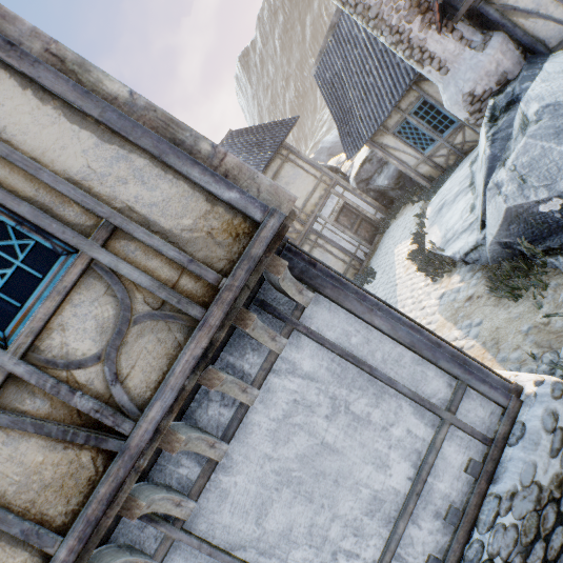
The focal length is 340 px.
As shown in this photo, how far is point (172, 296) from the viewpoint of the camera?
2.34m

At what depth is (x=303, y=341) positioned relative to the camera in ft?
10.2

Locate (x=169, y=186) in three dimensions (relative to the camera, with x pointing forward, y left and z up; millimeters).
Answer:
(2508, 828, 692)

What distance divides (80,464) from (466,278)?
25.1ft

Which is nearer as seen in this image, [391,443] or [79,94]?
[79,94]

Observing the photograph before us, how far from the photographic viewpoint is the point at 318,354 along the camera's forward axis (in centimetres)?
312

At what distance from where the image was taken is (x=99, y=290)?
89.8 inches

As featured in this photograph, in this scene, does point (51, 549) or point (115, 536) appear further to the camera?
point (115, 536)

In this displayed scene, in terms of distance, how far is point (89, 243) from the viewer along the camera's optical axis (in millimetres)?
2287

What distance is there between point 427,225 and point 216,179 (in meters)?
9.18

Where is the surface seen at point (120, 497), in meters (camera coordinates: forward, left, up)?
(2.18, 1.10, -1.48)

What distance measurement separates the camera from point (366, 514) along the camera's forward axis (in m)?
2.96

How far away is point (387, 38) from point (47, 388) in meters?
9.61

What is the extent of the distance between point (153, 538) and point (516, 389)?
3.69 meters

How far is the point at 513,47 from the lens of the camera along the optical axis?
298 inches

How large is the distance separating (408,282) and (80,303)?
919cm

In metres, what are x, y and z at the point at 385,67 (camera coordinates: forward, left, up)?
(10.25, -3.01, 6.16)

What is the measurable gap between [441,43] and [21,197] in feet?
29.3

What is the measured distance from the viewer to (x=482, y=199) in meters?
6.62

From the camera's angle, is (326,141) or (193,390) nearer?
(193,390)

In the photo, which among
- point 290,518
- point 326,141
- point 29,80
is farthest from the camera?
point 326,141

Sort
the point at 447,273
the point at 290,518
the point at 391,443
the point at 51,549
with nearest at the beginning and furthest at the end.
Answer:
the point at 51,549
the point at 290,518
the point at 391,443
the point at 447,273

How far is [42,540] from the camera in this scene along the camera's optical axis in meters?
1.93
